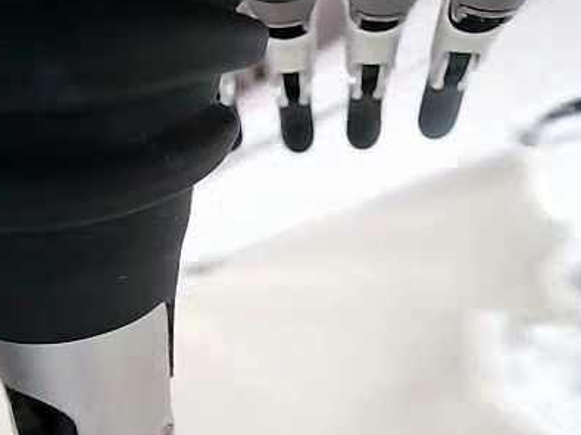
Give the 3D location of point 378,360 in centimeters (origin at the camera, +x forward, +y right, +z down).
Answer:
(25.1, 4.9, 8.0)

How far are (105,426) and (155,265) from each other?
29 millimetres

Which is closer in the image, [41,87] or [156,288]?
[41,87]

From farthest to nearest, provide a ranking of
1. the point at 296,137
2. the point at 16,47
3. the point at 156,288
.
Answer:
the point at 296,137 → the point at 156,288 → the point at 16,47

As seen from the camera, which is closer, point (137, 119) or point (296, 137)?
point (137, 119)

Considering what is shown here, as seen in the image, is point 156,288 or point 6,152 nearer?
point 6,152

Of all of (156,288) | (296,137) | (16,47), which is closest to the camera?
(16,47)

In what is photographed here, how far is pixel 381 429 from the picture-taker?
0.213 meters

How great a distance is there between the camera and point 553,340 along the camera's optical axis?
0.205 m

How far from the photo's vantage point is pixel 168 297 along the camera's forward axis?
8.3 cm

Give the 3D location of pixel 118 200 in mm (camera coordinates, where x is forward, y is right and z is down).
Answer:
(60, -22, -2)

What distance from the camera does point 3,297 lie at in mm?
66

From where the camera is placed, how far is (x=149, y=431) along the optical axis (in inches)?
3.24

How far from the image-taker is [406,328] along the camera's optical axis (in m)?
0.262

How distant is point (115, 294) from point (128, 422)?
25 millimetres

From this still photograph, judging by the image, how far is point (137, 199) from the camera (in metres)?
0.062

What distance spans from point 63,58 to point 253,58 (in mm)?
30

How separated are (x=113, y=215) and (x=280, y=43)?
0.100 metres

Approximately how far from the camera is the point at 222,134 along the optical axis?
7.2 centimetres

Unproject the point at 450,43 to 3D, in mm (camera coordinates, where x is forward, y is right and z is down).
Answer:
(149, 49, -53)

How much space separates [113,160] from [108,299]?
0.080ft

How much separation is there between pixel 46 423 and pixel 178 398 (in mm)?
276

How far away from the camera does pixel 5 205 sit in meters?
0.055
